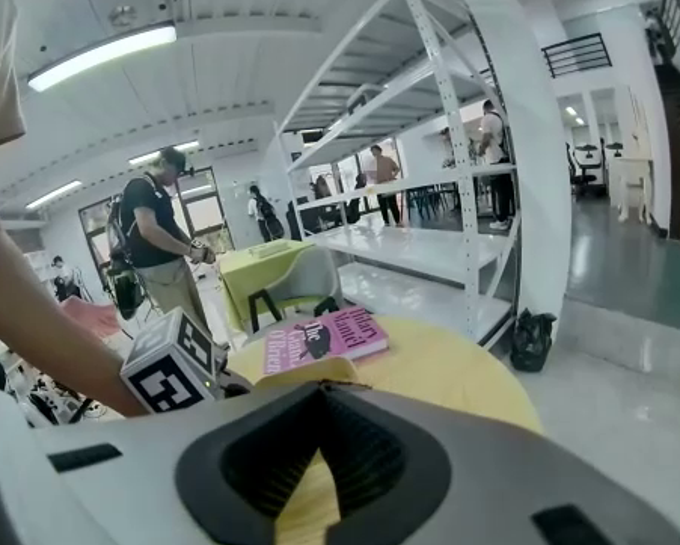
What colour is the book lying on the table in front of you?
The book is pink.
Of the spot located at (299, 370) and the spot at (258, 112), which sits deeper in the scene? Reply in plain English.
Between the spot located at (299, 370) and the spot at (258, 112), the one lying at greater depth is the spot at (258, 112).
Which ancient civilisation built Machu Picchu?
The Inca
depth of the spot at (186, 123)
Measure in m. Reply in plain English.
The spot at (186, 123) has a depth from the camera of 2.65 metres.
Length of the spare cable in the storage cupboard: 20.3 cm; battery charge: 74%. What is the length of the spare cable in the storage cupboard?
20.3 cm
Assess if the spot at (151, 106) is at a larger distance from the camera than the spot at (181, 207). Yes or no?
No.
Looking at this photo, what's the depth of the spot at (333, 245), in m? Reply in plain English.
By my estimate, the spot at (333, 245) is 1.95 metres from the camera.
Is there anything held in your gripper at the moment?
No, nothing
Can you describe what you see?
A pink book lies on a table with a yellow cover in a bright room, with metal shelving, a chair and several people standing further back.
